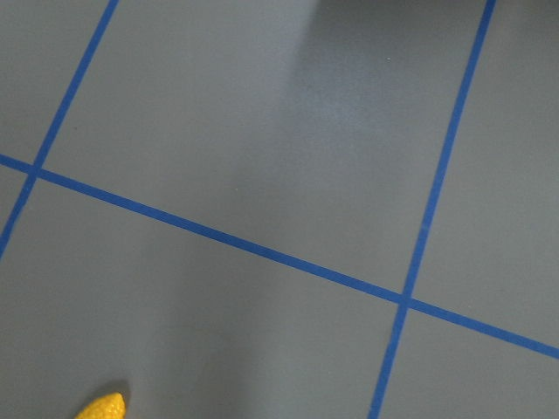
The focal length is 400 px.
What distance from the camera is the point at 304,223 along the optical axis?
0.417 meters

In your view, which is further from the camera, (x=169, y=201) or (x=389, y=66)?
(x=389, y=66)

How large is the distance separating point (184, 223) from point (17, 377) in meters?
0.216

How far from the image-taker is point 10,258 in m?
0.403

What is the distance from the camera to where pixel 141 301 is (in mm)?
401

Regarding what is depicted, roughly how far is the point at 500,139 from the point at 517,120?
0.099 ft

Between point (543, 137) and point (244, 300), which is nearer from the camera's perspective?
point (244, 300)

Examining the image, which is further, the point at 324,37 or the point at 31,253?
the point at 324,37

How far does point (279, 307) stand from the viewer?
40.4 cm

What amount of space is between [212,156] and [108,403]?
25.3cm

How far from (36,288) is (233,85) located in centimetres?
29.0

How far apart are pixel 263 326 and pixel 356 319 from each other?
94mm

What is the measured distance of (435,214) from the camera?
422mm

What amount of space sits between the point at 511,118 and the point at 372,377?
0.314 metres

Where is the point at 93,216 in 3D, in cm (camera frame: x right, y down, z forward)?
(-19.1, 0.9, 41.2)

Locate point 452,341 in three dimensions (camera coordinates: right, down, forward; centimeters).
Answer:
(17.4, 13.4, 40.4)

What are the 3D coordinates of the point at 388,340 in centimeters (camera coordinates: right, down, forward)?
(10.8, 13.2, 40.2)

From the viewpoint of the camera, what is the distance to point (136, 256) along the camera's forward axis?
1.336 ft

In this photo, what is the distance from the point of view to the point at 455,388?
39.8 cm

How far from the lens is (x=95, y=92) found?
0.431 meters

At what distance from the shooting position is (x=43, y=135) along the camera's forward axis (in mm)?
423
